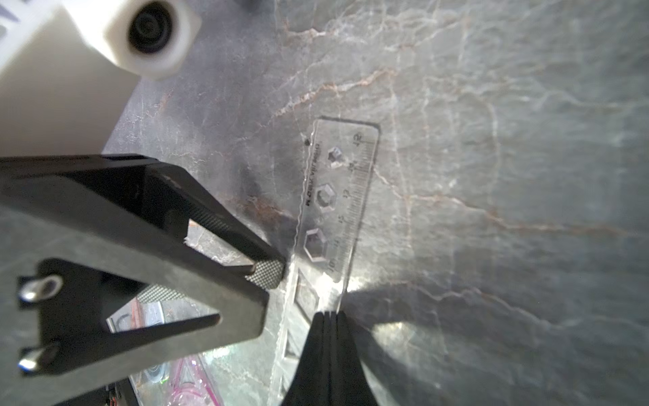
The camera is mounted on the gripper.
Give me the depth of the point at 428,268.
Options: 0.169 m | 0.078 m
0.078 m
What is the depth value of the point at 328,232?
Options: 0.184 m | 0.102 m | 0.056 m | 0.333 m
0.102 m
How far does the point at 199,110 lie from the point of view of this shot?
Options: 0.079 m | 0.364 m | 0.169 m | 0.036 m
0.169 m
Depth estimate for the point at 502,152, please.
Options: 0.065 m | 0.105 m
0.065 m
